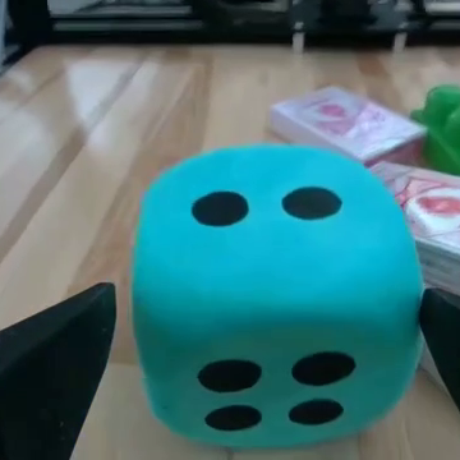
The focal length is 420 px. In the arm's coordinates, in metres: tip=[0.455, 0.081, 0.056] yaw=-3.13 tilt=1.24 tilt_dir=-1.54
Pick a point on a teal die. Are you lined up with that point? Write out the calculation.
Teal die: at (276, 288)
Going straight down, the gripper lands at: (272, 302)
Error right in the image ≈ 0.000 m
Error up in the image ≈ -0.002 m
Image right, in the arm's axes = (cos(yaw), sin(yaw)) = (cos(-3.13), sin(-3.13)) = (-1.000, -0.012)
Image up, in the arm's axes = (-sin(yaw), cos(yaw)) = (0.012, -1.000)
Move = error right × image right + error up × image up = 0.000 × (-1.000, -0.012) + (-0.002) × (0.012, -1.000) = (0.000, 0.002) m
Target = tip + move = (0.455, 0.081) + (0.000, 0.002) = (0.455, 0.083) m
Distance to move = √(0.000² + 0.002²) = 0.002 m
Lined up (within 0.02 m)? 0.002 < 0.02, so yes
